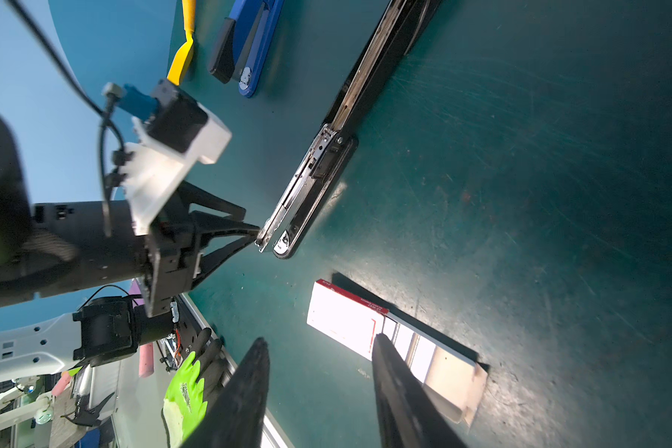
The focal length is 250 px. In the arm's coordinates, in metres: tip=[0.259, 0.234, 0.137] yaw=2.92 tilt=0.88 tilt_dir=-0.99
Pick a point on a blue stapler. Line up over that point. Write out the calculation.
Blue stapler: at (260, 24)
Going straight down, the gripper lands at: (423, 289)
Error right in the image ≈ -0.181 m
Error up in the image ≈ 0.288 m
Image right, in the arm's axes = (cos(yaw), sin(yaw)) = (cos(2.92), sin(2.92)) = (-0.976, 0.220)
Image up, in the arm's axes = (-sin(yaw), cos(yaw)) = (-0.220, -0.976)
Move = error right * image right + error up * image up = -0.181 * (-0.976, 0.220) + 0.288 * (-0.220, -0.976) = (0.113, -0.321) m
Goal = tip + move = (0.259, 0.234) + (0.113, -0.321) = (0.372, -0.087) m
Distance to move = sqrt(0.113^2 + (-0.321)^2) = 0.340 m
Already lined up (within 0.02 m)? 0.340 >= 0.02, so no
